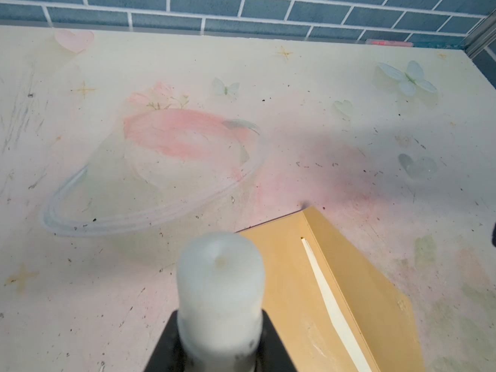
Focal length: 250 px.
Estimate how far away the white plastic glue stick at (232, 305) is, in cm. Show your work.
Actual size ≈ 2.1 cm
Edges: (179, 305), (261, 305)
Size in pixels = 261 − 179 = 82 px
Distance = focal length × actual size ÷ size in pixels = 250 × 2.1 ÷ 82 = 6.4 cm
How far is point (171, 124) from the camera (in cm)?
33.5
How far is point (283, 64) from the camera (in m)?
0.432
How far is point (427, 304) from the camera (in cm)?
28.7
